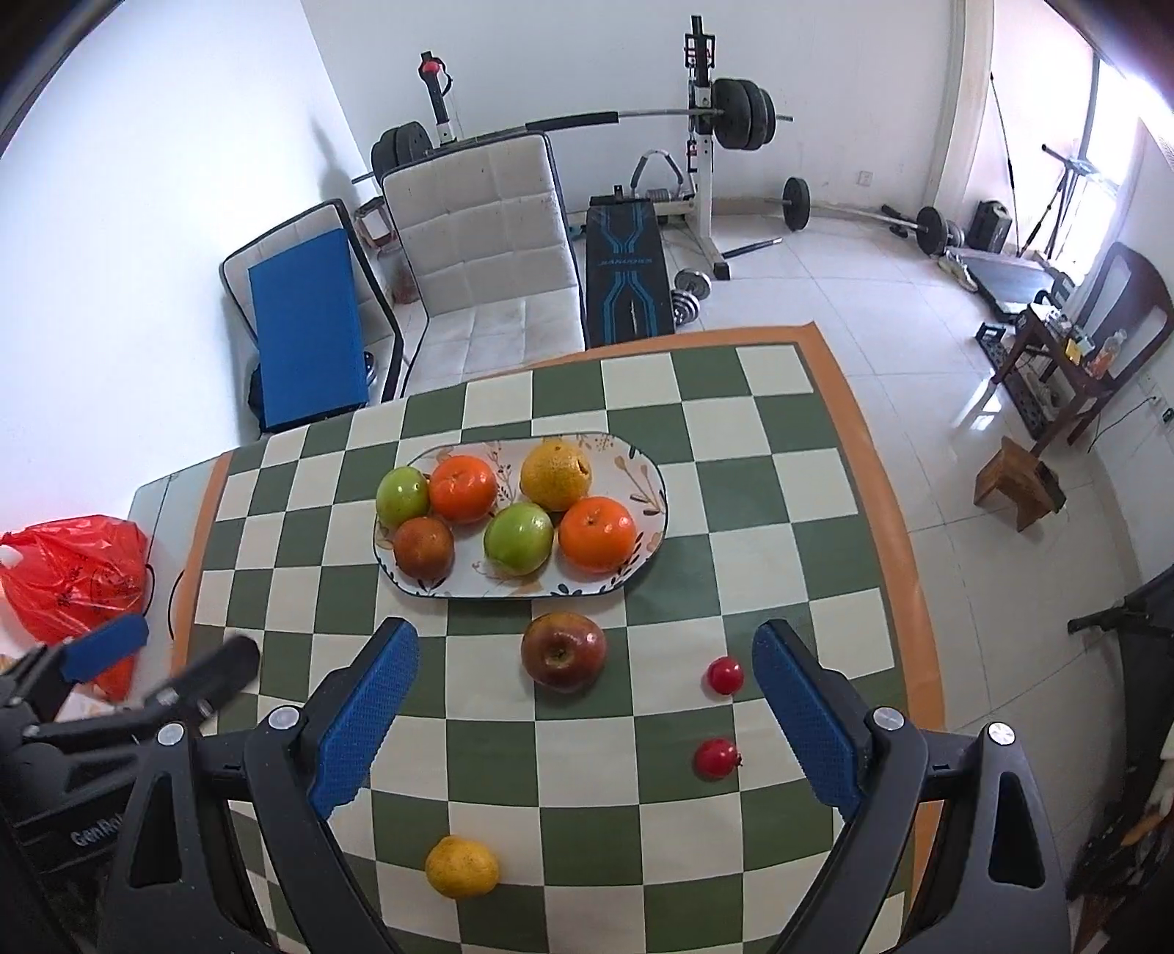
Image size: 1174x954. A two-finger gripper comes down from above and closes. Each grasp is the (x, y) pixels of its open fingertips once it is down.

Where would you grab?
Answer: [[710, 649], [737, 704]]

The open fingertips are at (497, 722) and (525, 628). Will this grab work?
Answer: No

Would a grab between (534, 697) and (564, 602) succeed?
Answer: Yes

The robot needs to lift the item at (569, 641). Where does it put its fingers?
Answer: [[531, 692], [599, 613]]

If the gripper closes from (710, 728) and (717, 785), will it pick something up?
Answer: Yes

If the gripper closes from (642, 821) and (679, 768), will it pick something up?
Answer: No

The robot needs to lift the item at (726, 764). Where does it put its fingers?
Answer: [[697, 784], [734, 730]]

